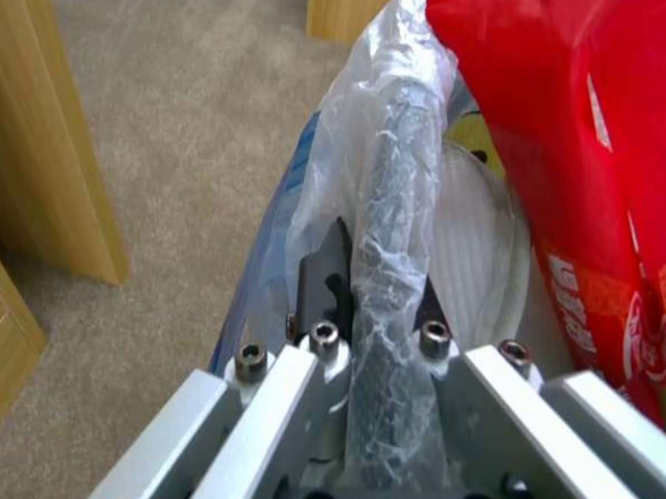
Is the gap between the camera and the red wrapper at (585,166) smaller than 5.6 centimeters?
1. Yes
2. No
2
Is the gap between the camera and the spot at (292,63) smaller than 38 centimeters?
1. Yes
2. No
2
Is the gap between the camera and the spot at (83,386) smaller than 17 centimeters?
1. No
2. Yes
1
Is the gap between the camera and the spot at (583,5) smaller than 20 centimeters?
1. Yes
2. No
1
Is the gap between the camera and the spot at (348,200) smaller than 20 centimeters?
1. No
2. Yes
2
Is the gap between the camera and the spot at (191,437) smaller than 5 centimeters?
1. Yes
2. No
2
